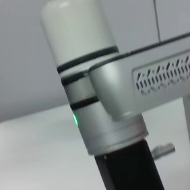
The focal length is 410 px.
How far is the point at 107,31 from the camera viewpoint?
1.215 feet

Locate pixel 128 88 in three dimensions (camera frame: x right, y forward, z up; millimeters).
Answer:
(27, 321, 5)

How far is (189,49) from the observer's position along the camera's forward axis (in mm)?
332

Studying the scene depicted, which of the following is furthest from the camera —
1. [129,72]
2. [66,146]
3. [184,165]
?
[66,146]

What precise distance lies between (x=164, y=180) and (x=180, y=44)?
0.302 m

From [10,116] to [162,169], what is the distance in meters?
0.404

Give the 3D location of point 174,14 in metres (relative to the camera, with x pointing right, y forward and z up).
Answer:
(0.163, 0.845, 0.166)

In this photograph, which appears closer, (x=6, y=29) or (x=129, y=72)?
(x=129, y=72)

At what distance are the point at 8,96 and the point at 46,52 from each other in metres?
0.129

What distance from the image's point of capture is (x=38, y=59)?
836 mm

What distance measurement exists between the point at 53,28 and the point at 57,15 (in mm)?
12

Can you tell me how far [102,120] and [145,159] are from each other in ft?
0.169

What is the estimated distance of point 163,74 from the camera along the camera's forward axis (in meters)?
0.327

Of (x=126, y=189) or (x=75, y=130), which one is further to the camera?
(x=75, y=130)

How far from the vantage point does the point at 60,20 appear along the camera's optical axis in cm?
36.1

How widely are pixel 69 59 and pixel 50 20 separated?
0.135ft

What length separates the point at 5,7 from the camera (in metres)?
0.781

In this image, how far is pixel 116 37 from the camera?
0.847 m

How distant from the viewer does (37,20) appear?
2.628ft

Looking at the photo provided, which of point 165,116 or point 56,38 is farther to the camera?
point 165,116

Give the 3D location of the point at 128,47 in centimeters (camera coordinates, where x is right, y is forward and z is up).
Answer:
(7.2, 86.1, 10.0)

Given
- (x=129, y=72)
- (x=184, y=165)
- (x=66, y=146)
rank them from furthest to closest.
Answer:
(x=66, y=146) > (x=184, y=165) > (x=129, y=72)

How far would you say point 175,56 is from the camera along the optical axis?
328 millimetres
